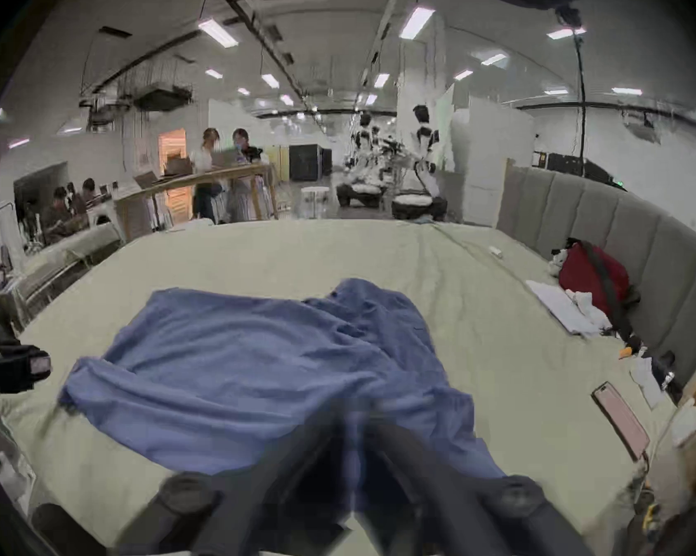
depth of pixel [225, 217]: 239.9 cm
depth of pixel [464, 441]: 19.0 cm
pixel [212, 431] depth: 20.5 cm
camera range to pixel [319, 242]: 78.0 cm
pixel [321, 294] depth value: 48.5 cm
farther from viewpoint pixel [550, 307] vs pixel [289, 95]: pixel [289, 95]
pixel [289, 95]–pixel [225, 217] distance: 693.0 cm
